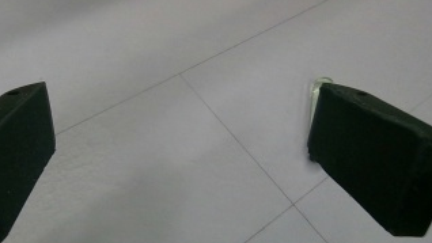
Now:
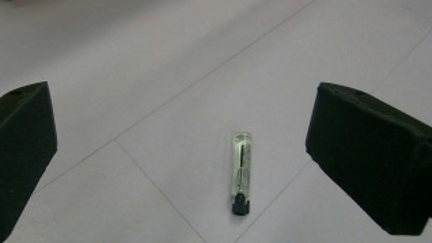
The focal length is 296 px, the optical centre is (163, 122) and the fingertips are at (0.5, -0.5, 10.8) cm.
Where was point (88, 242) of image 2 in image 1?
[148, 168]
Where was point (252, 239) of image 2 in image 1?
[330, 189]
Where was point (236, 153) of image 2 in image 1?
[313, 99]
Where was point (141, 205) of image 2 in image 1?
[206, 140]
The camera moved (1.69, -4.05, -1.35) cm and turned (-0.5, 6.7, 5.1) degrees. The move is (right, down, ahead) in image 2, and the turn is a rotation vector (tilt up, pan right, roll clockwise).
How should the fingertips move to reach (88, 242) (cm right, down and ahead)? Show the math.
Match in image 1: (148, 168)
Lens distortion: small
Without the rotation = (148, 168) rotated by (0.5, -6.7, -5.1) degrees = (117, 169)
Shift in y = 169 − 242 = -73 px
Pixels from centre = 169 − 122 = 47 px
Depth = (focal length × move down − pixels from centre × move ahead) / shift = (296 × (-4.05) − 47 × (-1.35)) / (-73) = (-1198.8 − (-63.45)) / (-73) = -1135.35 / (-73) = 15.6 cm
Right of the camera = (x − centre x) × depth / focal length = (88 − 163) × 15.6 / 296 = -4.0 cm
Down from the camera = (y − centre y) × depth / focal length = (242 − 122) × 15.6 / 296 = 6.3 cm
Offset = (right, down, depth) − fingertips = (-4.0, 6.3, 15.6) − (0.5, -0.5, 10.8) = (-4.5, 6.8, 4.8) cm
Would the fingertips close on that exact spot? no
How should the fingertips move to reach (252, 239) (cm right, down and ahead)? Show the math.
Match in image 1: (330, 189)
Lens distortion: small
Without the rotation = (330, 189) rotated by (0.5, -6.7, -5.1) degrees = (292, 170)
Shift in y = 170 − 239 = -69 px
Pixels from centre = 170 − 122 = 48 px
Depth = (focal length × move down − pixels from centre × move ahead) / shift = (296 × (-4.05) − 48 × (-1.35)) / (-69) = (-1198.8 − (-64.8)) / (-69) = -1134 / (-69) = 16.4 cm
Right of the camera = (x − centre x) × depth / focal length = (252 − 163) × 16.4 / 296 = 4.9 cm
Down from the camera = (y − centre y) × depth / focal length = (239 − 122) × 16.4 / 296 = 6.5 cm
Offset = (right, down, depth) − fingertips = (4.9, 6.5, 16.4) − (0.5, -0.5, 10.8) = (4.4, 7.0, 5.6) cm
Would the fingertips close on that exact spot? no
